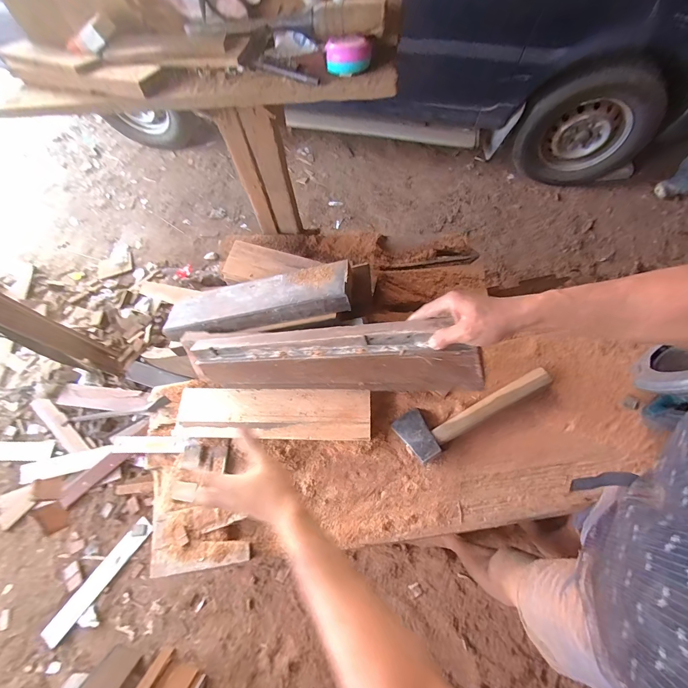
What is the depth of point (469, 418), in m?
0.712
